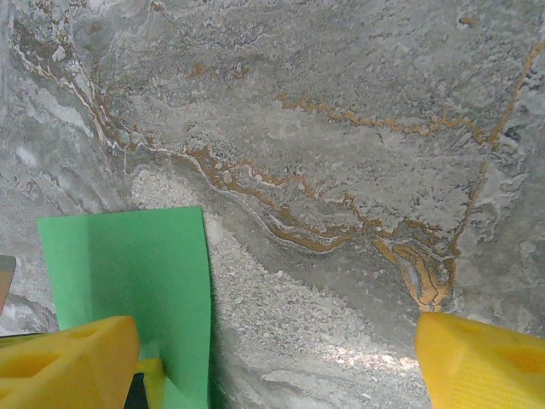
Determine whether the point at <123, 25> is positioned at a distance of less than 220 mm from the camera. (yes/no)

Yes.

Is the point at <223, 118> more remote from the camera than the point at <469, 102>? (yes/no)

Yes.

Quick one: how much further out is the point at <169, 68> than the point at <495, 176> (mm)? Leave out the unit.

63

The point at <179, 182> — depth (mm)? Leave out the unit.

167

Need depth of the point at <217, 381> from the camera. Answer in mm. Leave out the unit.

179

